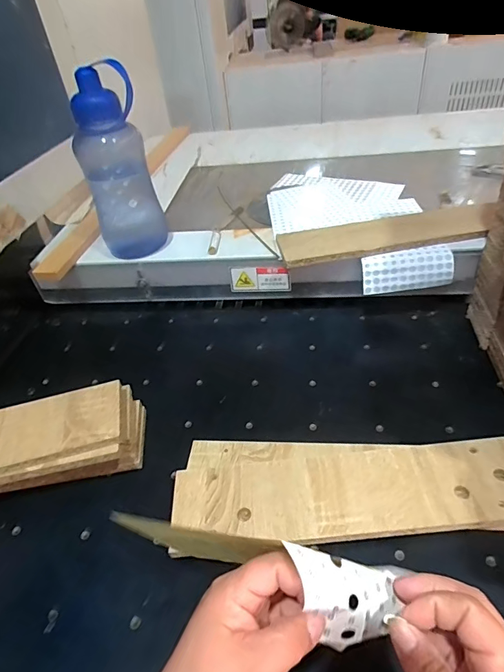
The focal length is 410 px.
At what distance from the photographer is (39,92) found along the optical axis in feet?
3.317

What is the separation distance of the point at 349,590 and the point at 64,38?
1.110 m

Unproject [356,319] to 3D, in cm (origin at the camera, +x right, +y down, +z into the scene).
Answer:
(17.4, -2.7, 68.8)

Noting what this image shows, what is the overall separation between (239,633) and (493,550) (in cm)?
29.1

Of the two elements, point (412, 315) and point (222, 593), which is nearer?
point (222, 593)

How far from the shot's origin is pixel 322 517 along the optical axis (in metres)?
0.418

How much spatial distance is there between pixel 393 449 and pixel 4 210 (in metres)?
0.711

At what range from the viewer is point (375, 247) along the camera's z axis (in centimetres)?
63.4

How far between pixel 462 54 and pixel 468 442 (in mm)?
2288

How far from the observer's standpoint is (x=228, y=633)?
0.239 metres

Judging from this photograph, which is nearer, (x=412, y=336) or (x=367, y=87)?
(x=412, y=336)

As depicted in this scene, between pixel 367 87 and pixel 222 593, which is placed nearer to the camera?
pixel 222 593

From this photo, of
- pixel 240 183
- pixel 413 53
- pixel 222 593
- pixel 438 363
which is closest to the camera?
pixel 222 593

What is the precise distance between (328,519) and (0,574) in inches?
13.71

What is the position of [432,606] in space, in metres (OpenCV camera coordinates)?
(0.105, 0.157, 0.240)

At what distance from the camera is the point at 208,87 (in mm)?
2113

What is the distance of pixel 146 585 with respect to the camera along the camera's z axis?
16.09 inches

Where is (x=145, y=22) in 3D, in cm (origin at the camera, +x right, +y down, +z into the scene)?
(-35.0, -102.4, 135.2)

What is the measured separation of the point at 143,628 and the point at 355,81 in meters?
2.499

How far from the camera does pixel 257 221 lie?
773mm

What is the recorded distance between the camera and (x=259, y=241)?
0.707 metres

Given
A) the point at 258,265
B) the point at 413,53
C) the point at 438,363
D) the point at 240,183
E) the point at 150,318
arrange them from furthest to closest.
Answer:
the point at 413,53, the point at 240,183, the point at 150,318, the point at 258,265, the point at 438,363

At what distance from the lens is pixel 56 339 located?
0.736 meters
